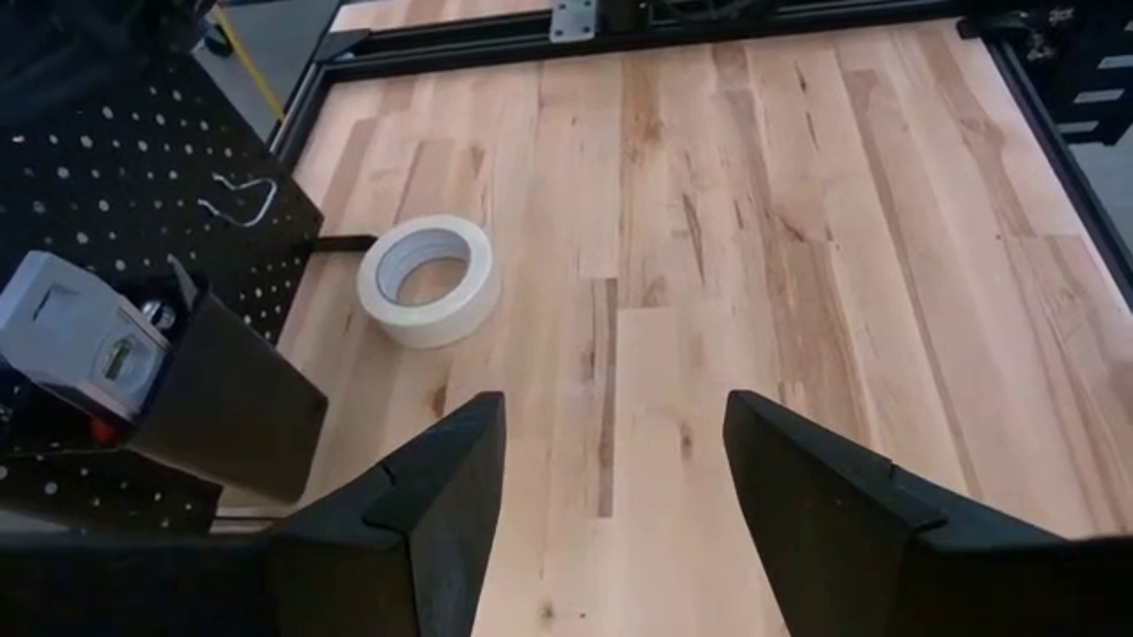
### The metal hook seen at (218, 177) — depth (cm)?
41.8cm

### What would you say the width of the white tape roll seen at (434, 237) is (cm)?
11.1cm

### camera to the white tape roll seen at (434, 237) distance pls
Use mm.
503mm

